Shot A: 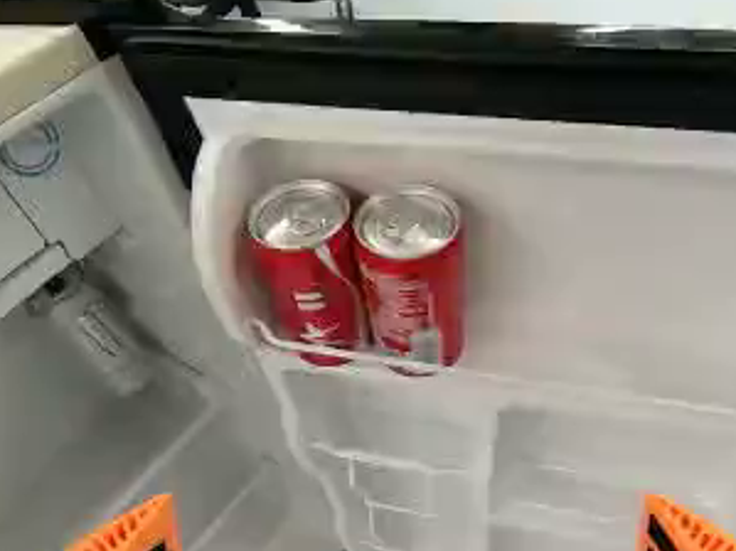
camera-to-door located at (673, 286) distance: 30.8 cm
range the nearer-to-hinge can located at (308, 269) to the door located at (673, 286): 19.3 cm
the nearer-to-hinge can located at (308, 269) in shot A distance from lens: 30.8 cm
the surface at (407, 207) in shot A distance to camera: 31.0 cm
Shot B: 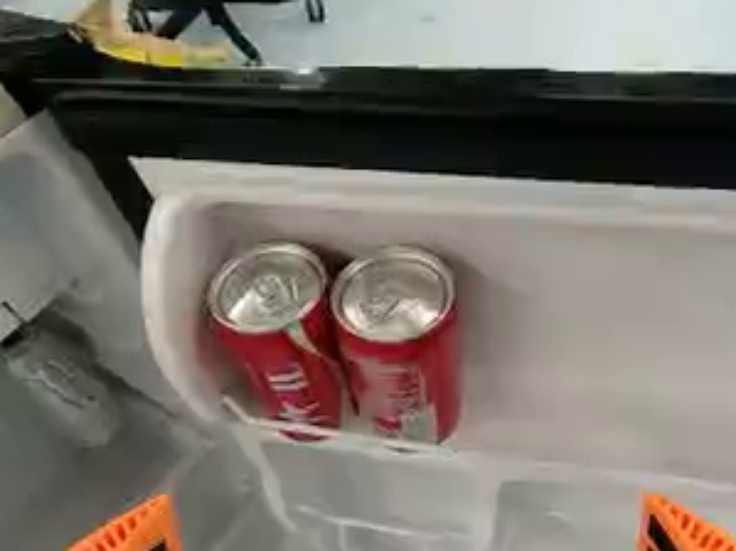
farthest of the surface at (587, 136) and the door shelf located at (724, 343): the door shelf located at (724, 343)
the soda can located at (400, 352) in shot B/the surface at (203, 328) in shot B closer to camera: the soda can located at (400, 352) in shot B
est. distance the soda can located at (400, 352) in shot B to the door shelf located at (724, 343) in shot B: 15.2 cm
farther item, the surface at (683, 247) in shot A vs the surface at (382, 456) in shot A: the surface at (382, 456) in shot A
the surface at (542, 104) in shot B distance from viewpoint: 21.3 cm
